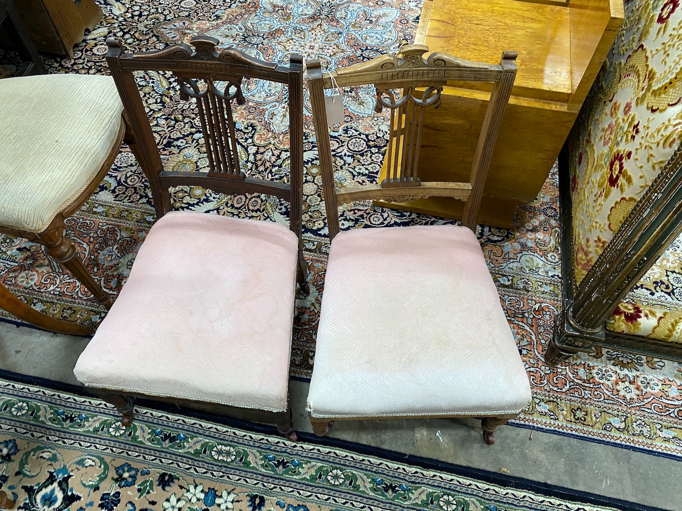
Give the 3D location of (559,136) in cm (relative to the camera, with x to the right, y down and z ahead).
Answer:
(64, -35, 136)

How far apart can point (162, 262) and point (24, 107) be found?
0.73 metres

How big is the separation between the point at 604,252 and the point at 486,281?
292 millimetres

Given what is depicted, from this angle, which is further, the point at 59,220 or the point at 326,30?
the point at 326,30

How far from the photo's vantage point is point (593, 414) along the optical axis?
137 cm

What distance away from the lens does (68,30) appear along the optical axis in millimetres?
2357

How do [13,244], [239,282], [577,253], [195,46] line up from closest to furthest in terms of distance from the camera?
[195,46]
[239,282]
[577,253]
[13,244]

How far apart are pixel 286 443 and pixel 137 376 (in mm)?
501

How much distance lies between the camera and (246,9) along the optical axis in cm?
262

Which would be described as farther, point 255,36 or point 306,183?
point 255,36

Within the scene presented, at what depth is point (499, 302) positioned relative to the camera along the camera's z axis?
3.67ft

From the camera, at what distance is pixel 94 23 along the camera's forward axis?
8.33 ft

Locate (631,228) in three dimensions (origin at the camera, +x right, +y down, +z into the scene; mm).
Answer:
(642, -60, 1019)

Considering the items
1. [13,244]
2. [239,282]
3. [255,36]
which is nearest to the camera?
[239,282]

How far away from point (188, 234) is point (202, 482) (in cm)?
69

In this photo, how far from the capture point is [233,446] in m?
1.33

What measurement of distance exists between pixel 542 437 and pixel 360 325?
2.31 ft

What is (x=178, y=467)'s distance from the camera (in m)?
1.29

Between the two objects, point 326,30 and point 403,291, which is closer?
point 403,291

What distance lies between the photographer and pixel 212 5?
2660mm

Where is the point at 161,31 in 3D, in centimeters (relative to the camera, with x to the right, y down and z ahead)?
(-98, -122, 251)

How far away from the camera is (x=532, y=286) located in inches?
64.2

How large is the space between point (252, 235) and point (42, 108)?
80 cm
